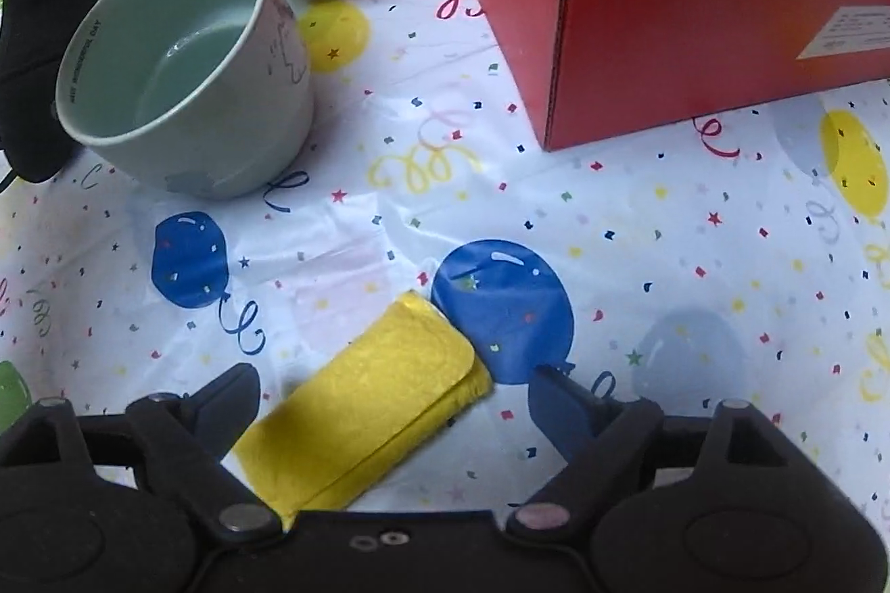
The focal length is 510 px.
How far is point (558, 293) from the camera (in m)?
0.168
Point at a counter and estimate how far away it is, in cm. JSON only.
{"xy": [678, 268], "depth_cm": 16.0}
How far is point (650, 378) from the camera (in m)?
0.153
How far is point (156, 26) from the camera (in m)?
0.171
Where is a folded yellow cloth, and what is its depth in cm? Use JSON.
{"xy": [366, 422], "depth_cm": 15.2}
